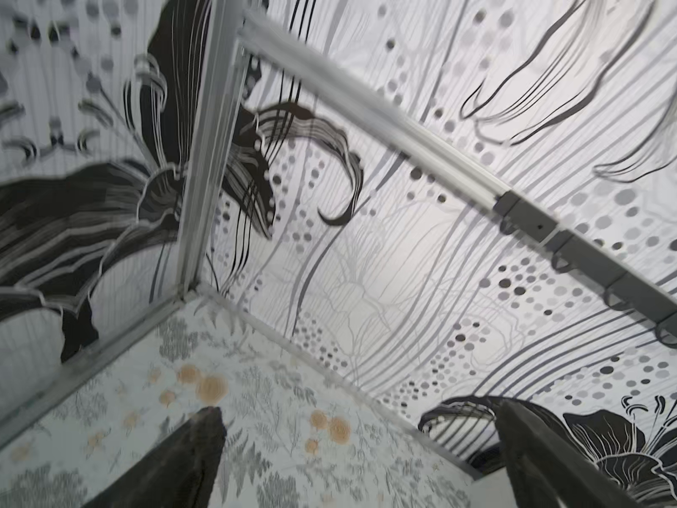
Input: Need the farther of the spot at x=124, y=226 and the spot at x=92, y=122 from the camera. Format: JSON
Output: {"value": "spot at x=124, y=226"}
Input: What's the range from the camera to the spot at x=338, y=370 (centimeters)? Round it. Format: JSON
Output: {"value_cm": 57}
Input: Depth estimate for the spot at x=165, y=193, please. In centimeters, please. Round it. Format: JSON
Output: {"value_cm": 44}
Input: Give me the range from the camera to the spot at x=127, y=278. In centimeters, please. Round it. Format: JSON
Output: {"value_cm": 46}
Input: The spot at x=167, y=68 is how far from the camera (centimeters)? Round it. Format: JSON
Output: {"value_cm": 33}
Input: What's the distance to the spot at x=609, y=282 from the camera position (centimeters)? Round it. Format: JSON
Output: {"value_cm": 30}
